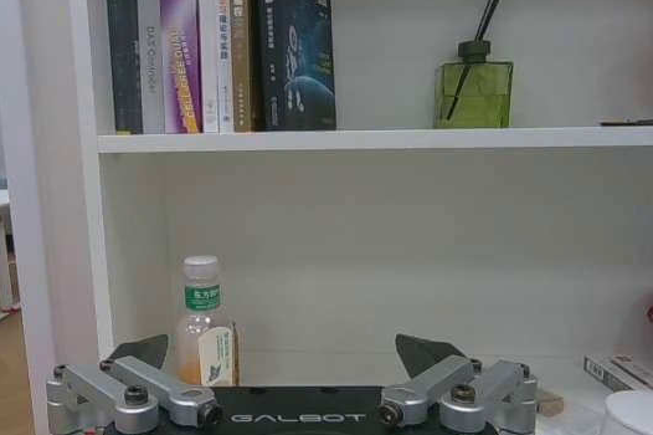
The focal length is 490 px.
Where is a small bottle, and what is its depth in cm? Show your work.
Location: (474, 87)
Opposite edges: (436, 83), (510, 85)
Size in pixels = sqrt((510 - 436)^2 + (85 - 83)^2) = 74 px
Physical size ≈ 9.6 cm
Distance from the camera = focal length * physical size / size in pixels = 490 * 9.6 / 74 = 63.6 cm
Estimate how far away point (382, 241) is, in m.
0.742
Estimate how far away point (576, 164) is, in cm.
69.3
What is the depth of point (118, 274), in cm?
56.3
